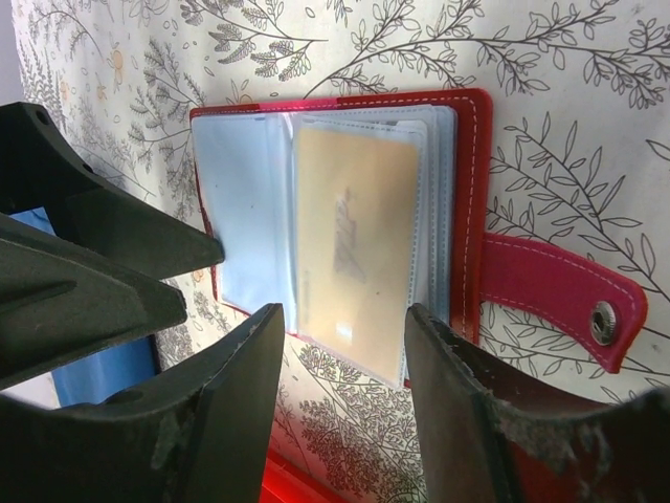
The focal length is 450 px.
Please report the distance between the lens and the spot at pixel 191,431. -> 6.4 centimeters.
Based on this photo, what's the distance between the spot at pixel 559,285 and the spot at pixel 238,233? -> 14.5 centimeters.
distance from camera to the spot at pixel 238,233? -> 21.7 centimeters.
how far between the spot at pixel 602,376 and the spot at pixel 362,195 -> 8.9 centimeters.
